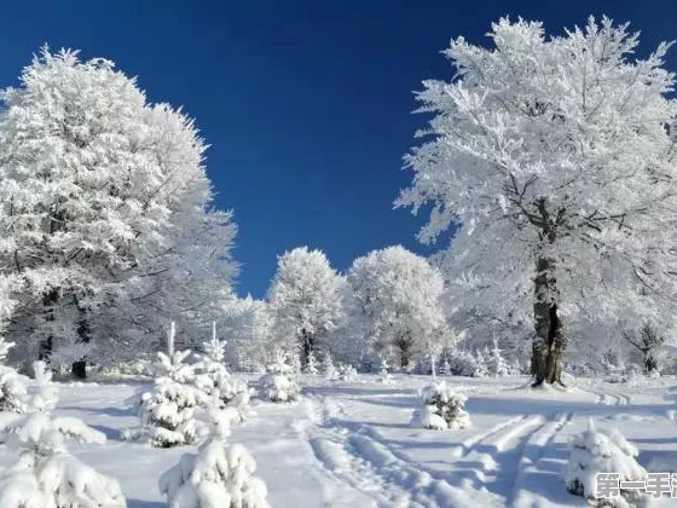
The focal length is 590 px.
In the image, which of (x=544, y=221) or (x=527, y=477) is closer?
(x=527, y=477)

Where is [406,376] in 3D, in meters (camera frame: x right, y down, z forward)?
(2.78, 4.98, 24.09)

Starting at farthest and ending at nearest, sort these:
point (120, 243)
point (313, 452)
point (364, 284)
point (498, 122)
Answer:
point (364, 284) → point (120, 243) → point (498, 122) → point (313, 452)

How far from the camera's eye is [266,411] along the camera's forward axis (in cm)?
1146

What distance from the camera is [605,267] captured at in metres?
14.3

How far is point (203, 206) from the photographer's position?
22.3 meters

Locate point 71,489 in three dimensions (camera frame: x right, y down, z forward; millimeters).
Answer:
(-1848, 1631, 4132)

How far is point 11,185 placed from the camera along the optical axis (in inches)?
651

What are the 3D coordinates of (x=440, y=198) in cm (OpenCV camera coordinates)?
(261, -140, 1513)

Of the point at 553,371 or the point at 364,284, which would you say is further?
the point at 364,284

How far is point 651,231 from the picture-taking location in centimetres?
1417

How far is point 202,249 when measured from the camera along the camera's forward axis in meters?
19.9

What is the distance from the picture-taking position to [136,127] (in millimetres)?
20089

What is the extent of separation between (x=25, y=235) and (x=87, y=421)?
31.1 ft

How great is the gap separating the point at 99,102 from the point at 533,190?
1361 cm

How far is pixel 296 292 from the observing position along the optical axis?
45.2 meters

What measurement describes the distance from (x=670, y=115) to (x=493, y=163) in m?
4.43

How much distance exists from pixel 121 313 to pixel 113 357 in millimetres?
1415

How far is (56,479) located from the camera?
407cm

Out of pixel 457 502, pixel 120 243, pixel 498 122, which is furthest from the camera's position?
pixel 120 243

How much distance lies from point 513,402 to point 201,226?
1344 centimetres

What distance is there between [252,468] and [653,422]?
6.60m

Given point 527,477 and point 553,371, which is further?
point 553,371
